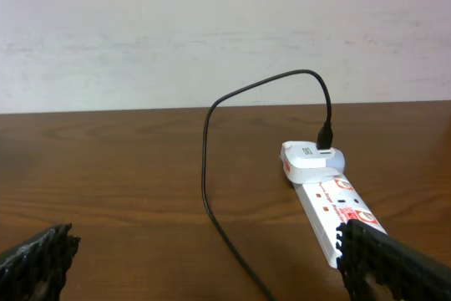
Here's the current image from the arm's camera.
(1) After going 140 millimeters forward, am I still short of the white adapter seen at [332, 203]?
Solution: Yes
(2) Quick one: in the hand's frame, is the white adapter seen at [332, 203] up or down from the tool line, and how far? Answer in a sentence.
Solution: The TCP, moving up or down in gripper coordinates to center on the white adapter seen at [332, 203], needs to go 107 millimeters down.
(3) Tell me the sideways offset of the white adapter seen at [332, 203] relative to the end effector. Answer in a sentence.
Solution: Measured left/right from the fingertips, the white adapter seen at [332, 203] sits 146 millimeters right.
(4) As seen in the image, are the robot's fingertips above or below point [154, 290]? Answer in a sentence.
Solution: The robot's fingertips appear above point [154, 290] in the image.
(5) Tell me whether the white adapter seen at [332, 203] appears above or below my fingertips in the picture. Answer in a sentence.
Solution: The white adapter seen at [332, 203] appears above the fingertips in the picture.
